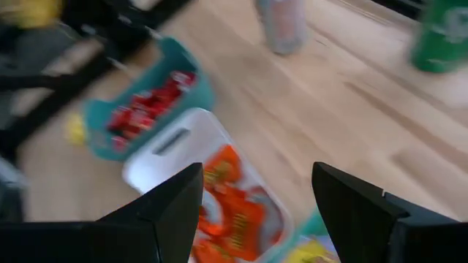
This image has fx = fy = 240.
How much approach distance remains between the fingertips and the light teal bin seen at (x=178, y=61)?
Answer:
about 34.7 centimeters
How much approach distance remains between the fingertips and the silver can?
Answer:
about 26.9 centimeters
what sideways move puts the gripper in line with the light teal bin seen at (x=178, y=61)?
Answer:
left by 12.1 centimeters
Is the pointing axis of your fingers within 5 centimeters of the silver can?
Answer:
no
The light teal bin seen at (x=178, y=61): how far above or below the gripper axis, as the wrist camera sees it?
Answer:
up by 2.6 centimeters
